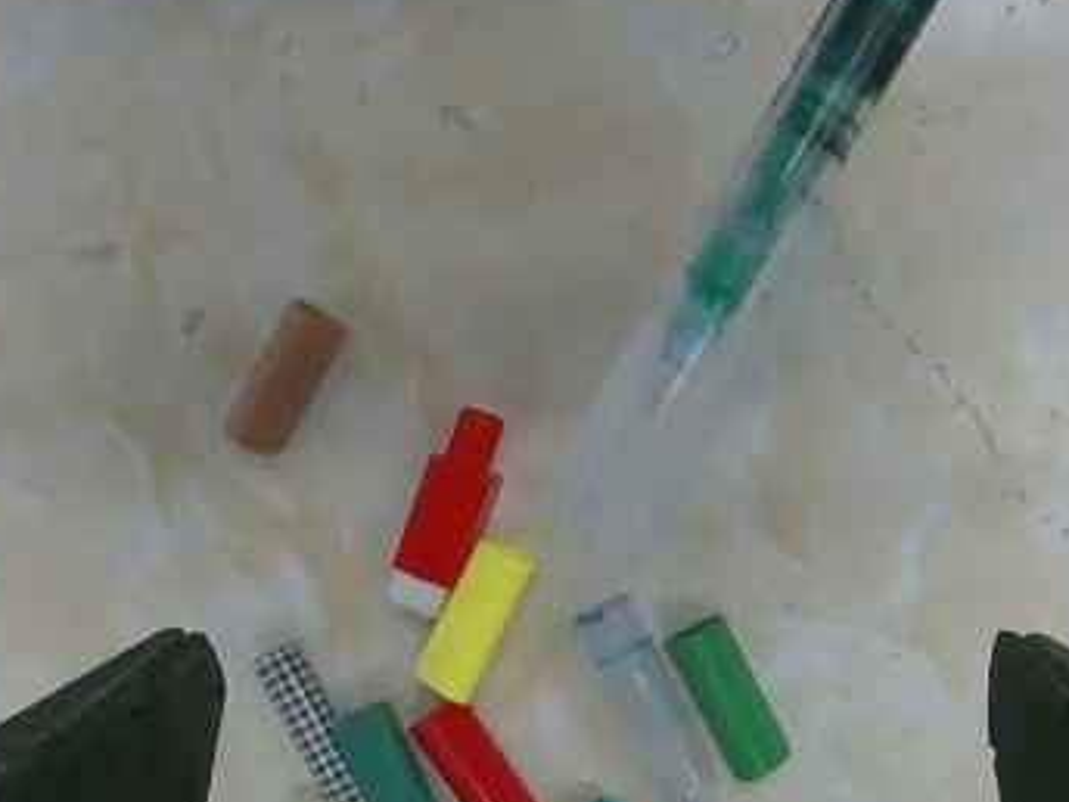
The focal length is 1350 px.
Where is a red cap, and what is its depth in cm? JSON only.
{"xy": [455, 738], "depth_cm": 26.2}
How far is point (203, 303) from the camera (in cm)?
27.4
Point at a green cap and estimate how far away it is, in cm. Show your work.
Position in the image: (710, 660)
Edge pixels: (692, 625), (766, 773)
Size in the image = √((766 - 692)² + (773 - 625)²) = 165 px
Actual size ≈ 3.1 cm
Distance from the camera = focal length × actual size / size in the image = 1350 × 3.1 / 165 = 25.4 cm
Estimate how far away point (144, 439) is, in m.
0.279
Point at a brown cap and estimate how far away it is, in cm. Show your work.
Position in the image: (309, 334)
Edge pixels: (247, 449), (321, 312)
Size in the image = √((321 - 247)² + (449 - 312)²) = 156 px
Actual size ≈ 3.1 cm
Distance from the camera = focal length × actual size / size in the image = 1350 × 3.1 / 156 = 26.8 cm
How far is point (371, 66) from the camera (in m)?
0.264
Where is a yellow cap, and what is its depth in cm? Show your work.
Position in the image: (498, 567)
Edge pixels: (438, 695), (506, 549)
Size in the image = √((506 - 438)² + (695 - 549)²) = 161 px
Actual size ≈ 3.1 cm
Distance from the camera = focal length × actual size / size in the image = 1350 × 3.1 / 161 = 26.0 cm
